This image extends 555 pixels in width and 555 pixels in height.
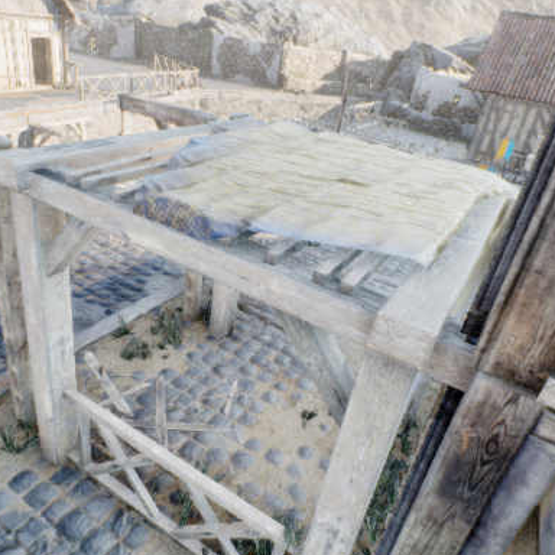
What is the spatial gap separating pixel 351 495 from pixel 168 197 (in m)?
1.98

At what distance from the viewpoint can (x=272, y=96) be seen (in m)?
30.9

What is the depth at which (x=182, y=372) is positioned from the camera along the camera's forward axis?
5.95 meters

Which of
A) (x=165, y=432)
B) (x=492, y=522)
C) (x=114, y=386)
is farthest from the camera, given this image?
(x=114, y=386)

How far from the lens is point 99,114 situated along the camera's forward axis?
20095 mm

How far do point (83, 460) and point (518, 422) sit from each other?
13.1ft

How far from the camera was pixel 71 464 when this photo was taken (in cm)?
451

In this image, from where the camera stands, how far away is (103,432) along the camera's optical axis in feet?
13.2

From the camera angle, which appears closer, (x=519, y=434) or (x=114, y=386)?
(x=519, y=434)

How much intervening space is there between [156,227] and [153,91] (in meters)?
25.6

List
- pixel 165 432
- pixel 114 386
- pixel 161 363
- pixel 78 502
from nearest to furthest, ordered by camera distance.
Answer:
pixel 78 502 → pixel 165 432 → pixel 114 386 → pixel 161 363

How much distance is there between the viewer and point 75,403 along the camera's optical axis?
160 inches

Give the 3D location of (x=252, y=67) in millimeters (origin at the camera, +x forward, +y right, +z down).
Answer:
(34581, -2003, -15839)

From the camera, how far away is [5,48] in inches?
738

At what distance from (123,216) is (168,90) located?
26637 millimetres

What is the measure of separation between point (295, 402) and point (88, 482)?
251 cm

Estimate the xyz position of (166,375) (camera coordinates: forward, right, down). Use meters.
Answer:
(5.85, -1.43, 1.24)

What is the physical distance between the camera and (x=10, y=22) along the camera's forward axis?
18599 millimetres

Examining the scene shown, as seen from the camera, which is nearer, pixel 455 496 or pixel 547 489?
pixel 547 489

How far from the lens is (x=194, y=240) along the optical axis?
253 centimetres

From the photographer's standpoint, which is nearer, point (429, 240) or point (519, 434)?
point (519, 434)

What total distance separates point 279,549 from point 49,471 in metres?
2.47

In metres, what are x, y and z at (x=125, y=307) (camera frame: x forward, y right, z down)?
(7.00, -2.36, 0.45)
